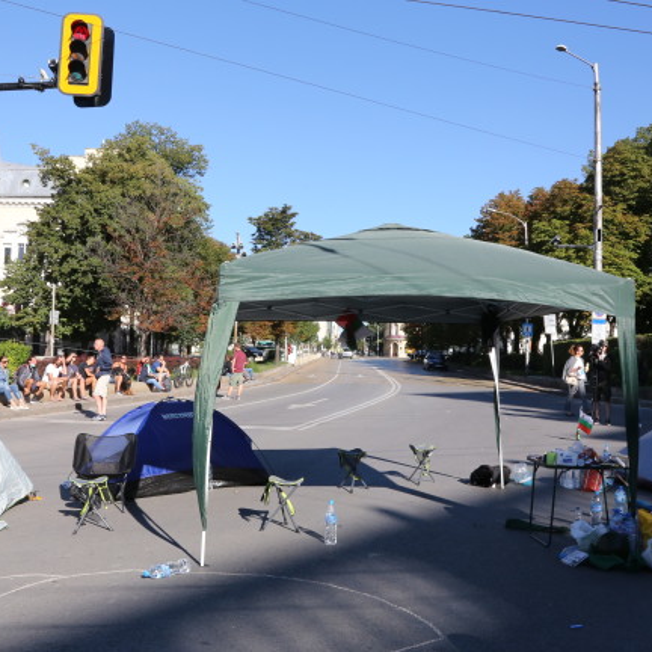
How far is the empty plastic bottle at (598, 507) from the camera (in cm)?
771.5
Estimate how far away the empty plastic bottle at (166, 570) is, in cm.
626.0
